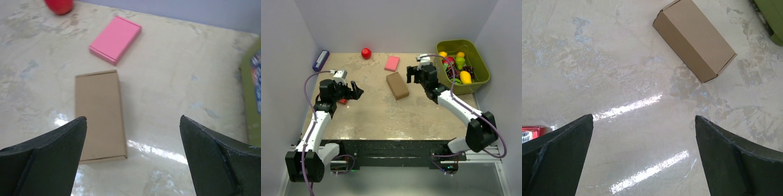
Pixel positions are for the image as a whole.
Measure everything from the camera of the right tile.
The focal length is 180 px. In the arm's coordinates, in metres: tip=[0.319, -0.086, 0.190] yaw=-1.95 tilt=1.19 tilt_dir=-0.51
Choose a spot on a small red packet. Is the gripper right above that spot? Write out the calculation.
Small red packet: at (523, 135)
Spot straight below the gripper: (614, 134)
Offset right in the picture ≈ -0.126 m
Offset up in the picture ≈ -0.009 m
Picture right, in the arm's axes = (cos(yaw), sin(yaw)) = (cos(-1.95), sin(-1.95)) = (-0.370, -0.929)
Picture up, in the arm's axes = (-sin(yaw), cos(yaw)) = (0.929, -0.370)
Move = offset right * picture right + offset up * picture up = -0.126 * (-0.370, -0.929) + (-0.009) * (0.929, -0.370) = (0.038, 0.120) m
Goal = tip + move = (0.319, -0.086) + (0.038, 0.120) = (0.357, 0.034) m
Length of the move = sqrt(0.038^2 + 0.120^2) = 0.126 m
Lined up (within 0.02 m)? 0.126 >= 0.02, so no
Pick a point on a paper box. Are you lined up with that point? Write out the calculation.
Paper box: at (695, 36)
Spot straight below the gripper: (614, 134)
Offset right in the picture ≈ 0.146 m
Offset up in the picture ≈ 0.198 m
Picture right, in the arm's axes = (cos(yaw), sin(yaw)) = (cos(-1.95), sin(-1.95)) = (-0.370, -0.929)
Picture up, in the arm's axes = (-sin(yaw), cos(yaw)) = (0.929, -0.370)
Move = offset right * picture right + offset up * picture up = 0.146 * (-0.370, -0.929) + 0.198 * (0.929, -0.370) = (0.130, -0.209) m
Goal = tip + move = (0.319, -0.086) + (0.130, -0.209) = (0.449, -0.295) m
Length of the move = sqrt(0.130^2 + (-0.209)^2) = 0.246 m
Lined up (within 0.02 m)? 0.246 >= 0.02, so no
